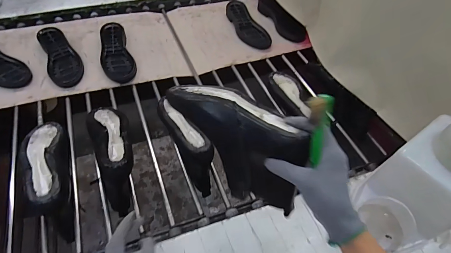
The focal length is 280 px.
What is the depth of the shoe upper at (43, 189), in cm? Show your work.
Edges: (58, 122), (65, 241)
Real size ≈ 23.7 cm
Size in pixels = √((65 - 58)² + (241 - 122)²) = 119 px
Distance from the camera = focal length × real size / size in pixels = 280 × 23.7 / 119 = 55.8 cm
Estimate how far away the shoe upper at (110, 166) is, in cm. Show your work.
Edges: (98, 107), (127, 213)
Real size ≈ 24.0 cm
Size in pixels = √((127 - 98)² + (213 - 107)²) = 110 px
Distance from the camera = focal length × real size / size in pixels = 280 × 24.0 / 110 = 61.1 cm
